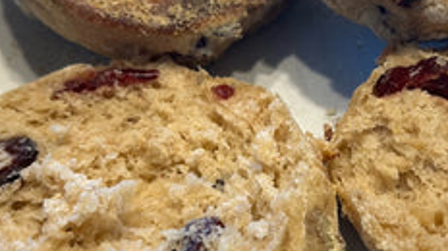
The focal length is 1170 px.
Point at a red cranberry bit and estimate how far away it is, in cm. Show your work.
Position in the image: (107, 80)
Edge pixels: (55, 91), (157, 72)
Size in pixels = sqrt((157 - 55)**2 + (91 - 72)**2) = 104 px
Actual size ~ 2.4 cm
Depth = focal length * actual size / size in pixels = 1170 * 2.4 / 104 = 27.0 cm
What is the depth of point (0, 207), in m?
0.247
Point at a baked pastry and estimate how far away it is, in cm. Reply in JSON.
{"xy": [128, 221], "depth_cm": 24.6}
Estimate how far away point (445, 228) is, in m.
0.250
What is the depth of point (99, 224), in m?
0.242
